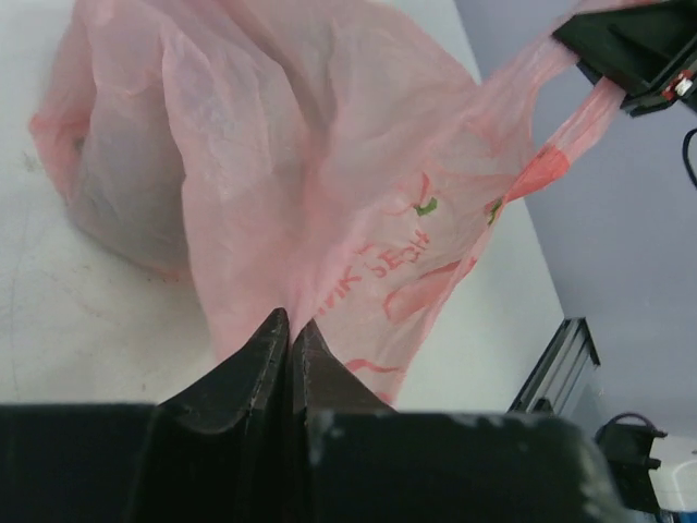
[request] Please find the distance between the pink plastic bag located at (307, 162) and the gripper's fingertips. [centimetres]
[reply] 12.2 centimetres.
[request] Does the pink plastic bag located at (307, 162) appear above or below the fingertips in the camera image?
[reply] Above.
